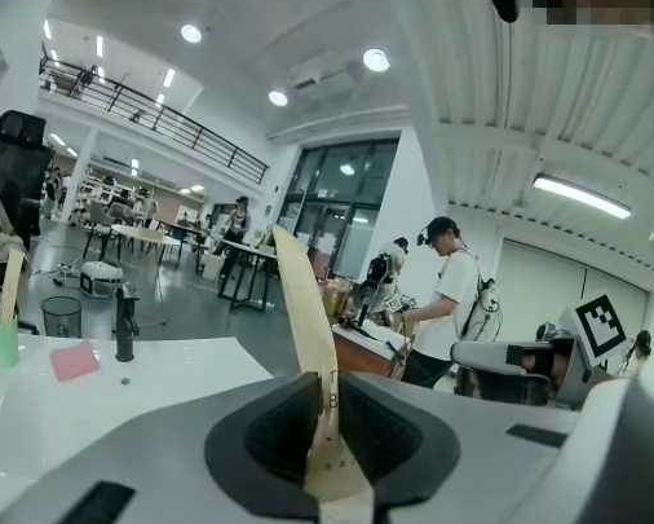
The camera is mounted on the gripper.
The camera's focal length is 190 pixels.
How far back is the spot at column 225, row 126 relative to the spot at column 412, row 215, as seen by the camera? No need to be exact.
Answer: 1.8m
closer to camera: the spot at column 181, row 140 or the counter located at column 173, row 368?
Answer: the counter located at column 173, row 368
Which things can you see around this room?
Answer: There are tables, people, a mesh bin, ceiling lights, large windows, a railing and a flat wooden stick held in a gripper.
Estimate how far from the lens the spot at column 239, row 172 is. No need to be exact.
Answer: 6.5m
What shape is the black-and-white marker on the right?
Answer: Square
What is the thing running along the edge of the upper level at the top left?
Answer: A dark metal railing
